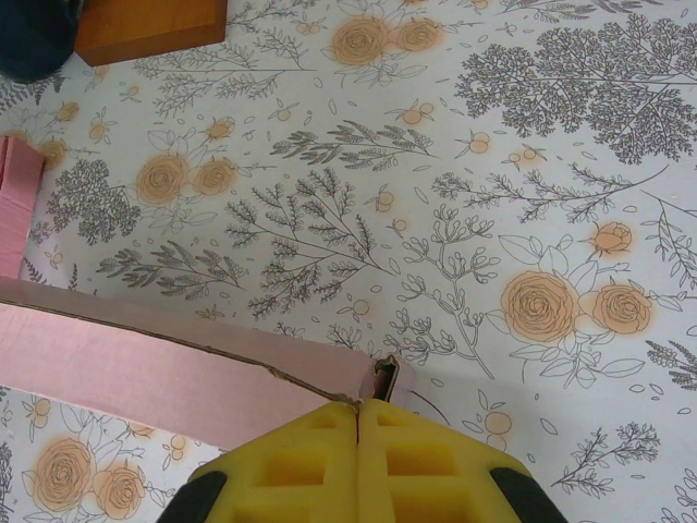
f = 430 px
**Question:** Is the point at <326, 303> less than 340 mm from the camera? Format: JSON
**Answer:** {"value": true}

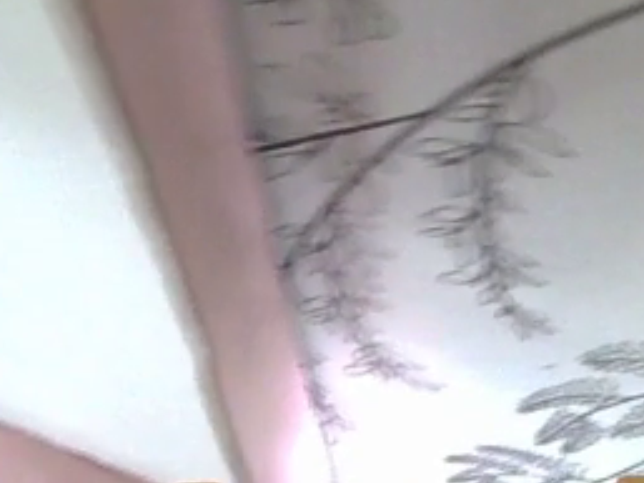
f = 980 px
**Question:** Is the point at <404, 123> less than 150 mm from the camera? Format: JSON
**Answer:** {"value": true}

